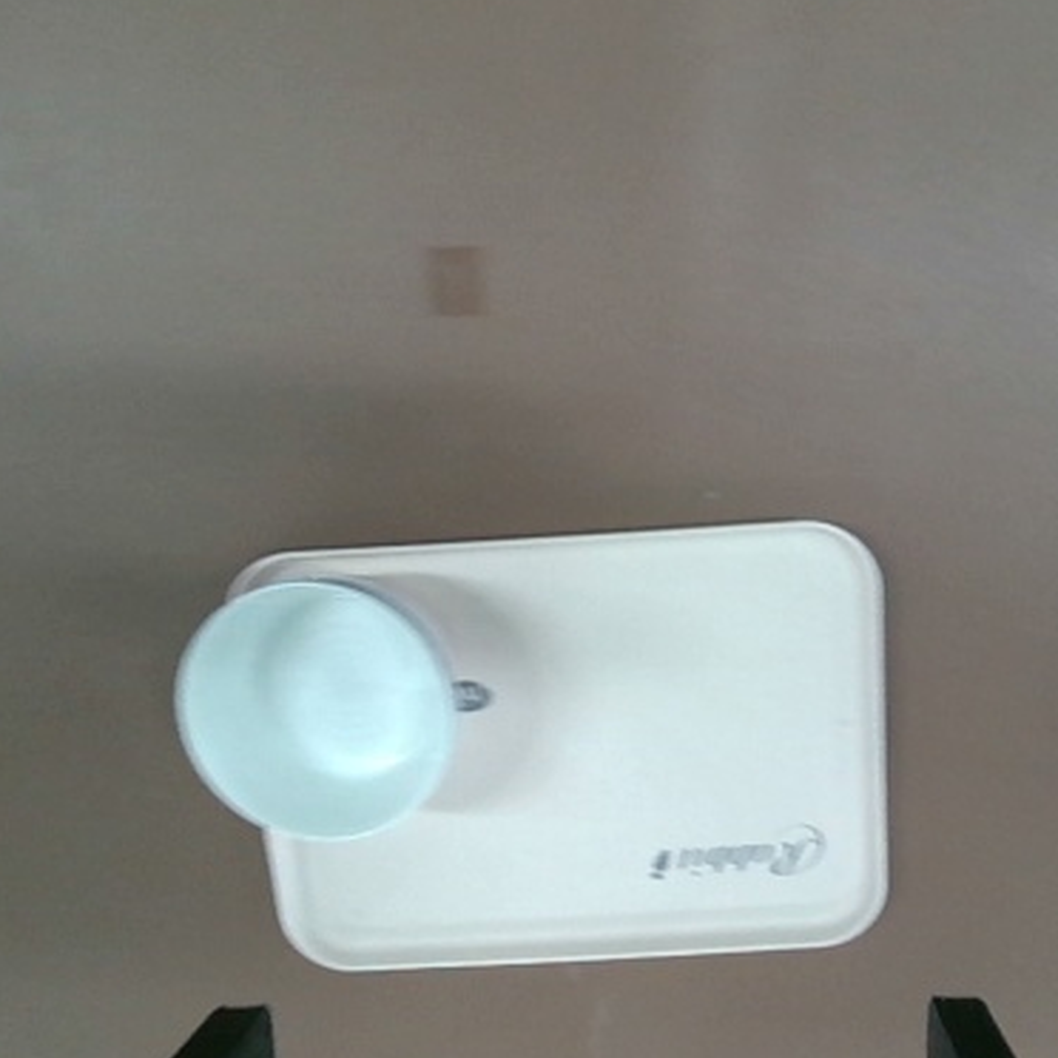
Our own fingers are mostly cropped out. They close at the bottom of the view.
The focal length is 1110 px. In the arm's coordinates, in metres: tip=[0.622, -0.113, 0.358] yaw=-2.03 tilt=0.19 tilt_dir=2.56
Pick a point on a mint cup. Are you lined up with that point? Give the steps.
Mint cup: at (311, 684)
Going straight down, the gripper lands at: (671, 525)
Gap right in the image ≈ -0.170 m
Gap up in the image ≈ -0.069 m
Image right, in the arm's axes = (cos(yaw), sin(yaw)) = (cos(-2.03), sin(-2.03)) = (-0.443, -0.896)
Image up, in the arm's axes = (-sin(yaw), cos(yaw)) = (0.896, -0.443)
Move = gap right · image right + gap up · image up = -0.170 · (-0.443, -0.896) + (-0.069) · (0.896, -0.443) = (0.013, 0.183) m
New position = tip + move = (0.622, -0.113) + (0.013, 0.183) = (0.635, 0.070) m
Length of the move = √(0.013² + 0.183²) = 0.183 m
Lined up (within 0.02 m)? 0.183 ≥ 0.02, so no
